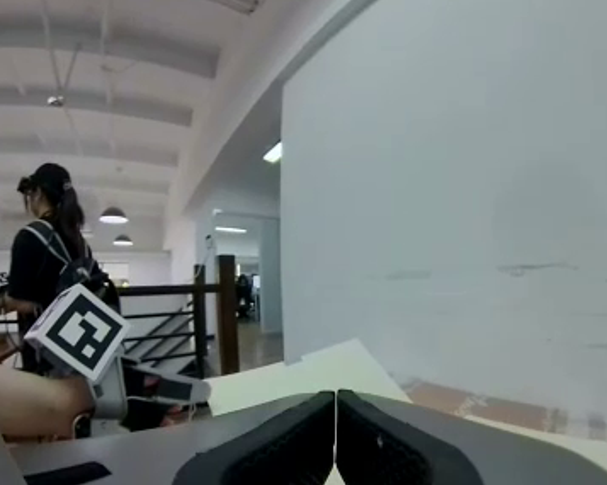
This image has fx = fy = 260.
* **depth excess of pixel x=245, y=320 over the folder at x=291, y=383 (feet):** 16.4
* **depth excess of pixel x=184, y=346 over pixel x=510, y=327 (feet):** 8.7
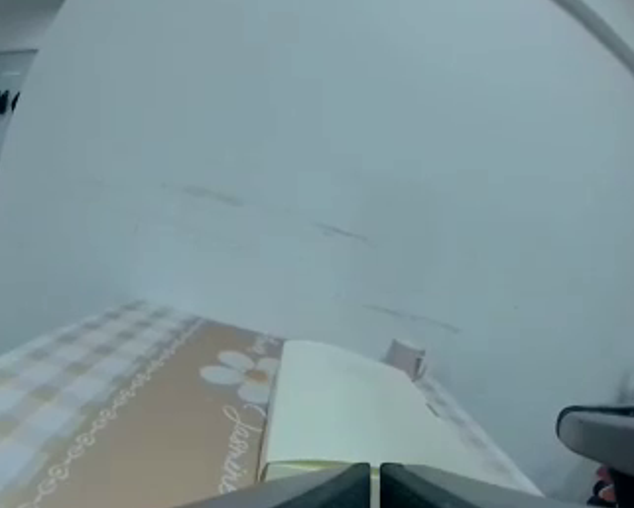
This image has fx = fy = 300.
* **depth excess of pixel x=172, y=109 over pixel x=209, y=416 (feet):** 1.2
